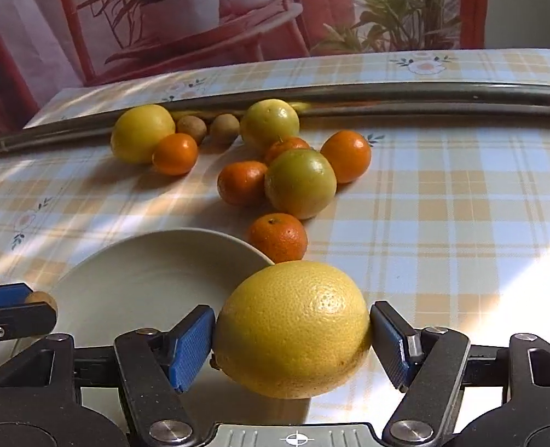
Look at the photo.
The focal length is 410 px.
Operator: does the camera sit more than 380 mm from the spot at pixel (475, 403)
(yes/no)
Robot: no
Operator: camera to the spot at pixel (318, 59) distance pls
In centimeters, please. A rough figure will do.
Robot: approximately 45 cm
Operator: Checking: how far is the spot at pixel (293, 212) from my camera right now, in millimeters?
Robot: approximately 261 mm
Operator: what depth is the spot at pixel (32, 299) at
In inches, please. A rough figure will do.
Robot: approximately 8 in
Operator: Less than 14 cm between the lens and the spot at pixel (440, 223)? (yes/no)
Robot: no
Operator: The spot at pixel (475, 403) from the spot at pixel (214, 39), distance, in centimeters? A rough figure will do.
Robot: approximately 70 cm
